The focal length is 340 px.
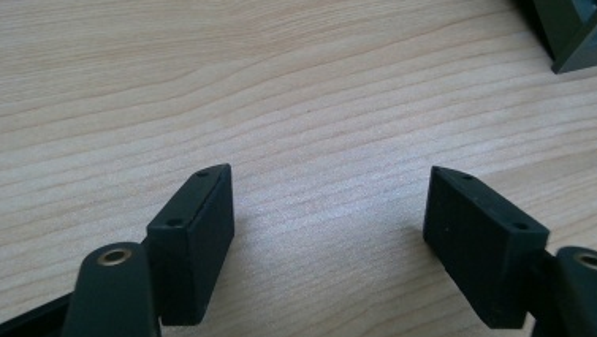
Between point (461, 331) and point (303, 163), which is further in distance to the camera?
point (303, 163)

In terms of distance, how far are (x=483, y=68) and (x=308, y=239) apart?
0.106m

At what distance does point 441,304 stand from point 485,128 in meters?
0.069

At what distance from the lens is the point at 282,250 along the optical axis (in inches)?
4.15

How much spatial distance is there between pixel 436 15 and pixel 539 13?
0.043m

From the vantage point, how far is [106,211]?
11.1 centimetres

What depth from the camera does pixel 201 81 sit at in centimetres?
14.0

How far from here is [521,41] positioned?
0.505 ft

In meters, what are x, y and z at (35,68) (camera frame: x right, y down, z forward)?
(-0.110, -0.042, 0.143)

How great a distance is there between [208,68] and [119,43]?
44mm

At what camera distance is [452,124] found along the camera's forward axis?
13.0 cm

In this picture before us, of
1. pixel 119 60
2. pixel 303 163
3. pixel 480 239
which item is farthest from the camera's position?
pixel 119 60

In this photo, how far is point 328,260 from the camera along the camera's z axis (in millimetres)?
104

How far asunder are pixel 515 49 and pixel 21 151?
0.203 m

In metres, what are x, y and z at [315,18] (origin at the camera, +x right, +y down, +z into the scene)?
(0.008, -0.070, 0.161)

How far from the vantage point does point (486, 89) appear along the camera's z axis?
0.458ft

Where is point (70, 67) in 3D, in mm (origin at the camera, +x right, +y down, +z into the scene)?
(-96, -43, 143)

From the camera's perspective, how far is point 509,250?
0.061 metres

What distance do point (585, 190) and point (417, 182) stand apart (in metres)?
0.057

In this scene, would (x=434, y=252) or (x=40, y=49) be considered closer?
(x=434, y=252)

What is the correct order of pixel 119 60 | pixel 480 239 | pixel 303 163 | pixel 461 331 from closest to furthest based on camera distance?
pixel 480 239, pixel 461 331, pixel 303 163, pixel 119 60

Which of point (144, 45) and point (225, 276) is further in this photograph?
point (144, 45)

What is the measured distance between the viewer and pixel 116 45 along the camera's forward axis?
150 mm
